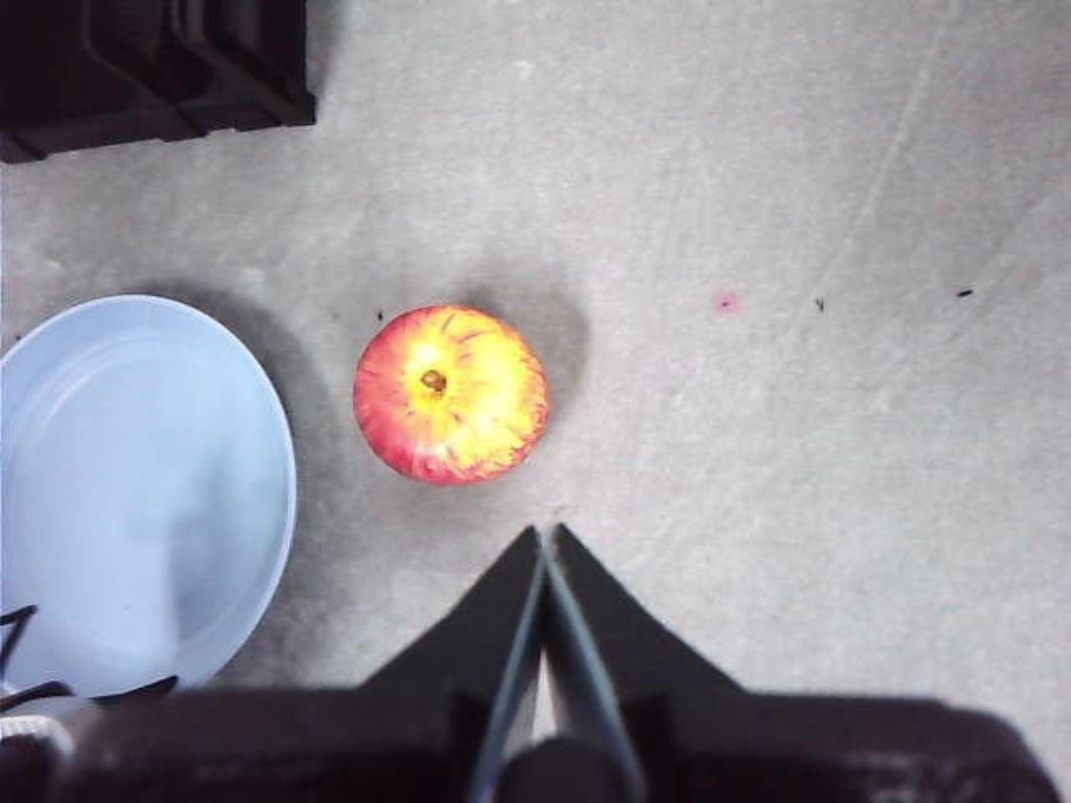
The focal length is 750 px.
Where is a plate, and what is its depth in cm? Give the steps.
Pixel: (151, 477)
Edges: (148, 296), (148, 681)
Span in the image = 681 - 296 = 385 px
Real span ≈ 19.1 cm
Depth = focal length · real span / span in the image = 750 · 19.1 / 385 = 37.2 cm
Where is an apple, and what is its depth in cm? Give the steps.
Pixel: (452, 397)
Edges: (353, 394), (548, 394)
Span in the image = 548 - 353 = 195 px
Real span ≈ 7.5 cm
Depth = focal length · real span / span in the image = 750 · 7.5 / 195 = 28.8 cm
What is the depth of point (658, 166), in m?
0.332
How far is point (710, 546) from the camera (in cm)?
31.9
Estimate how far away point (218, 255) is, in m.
0.387
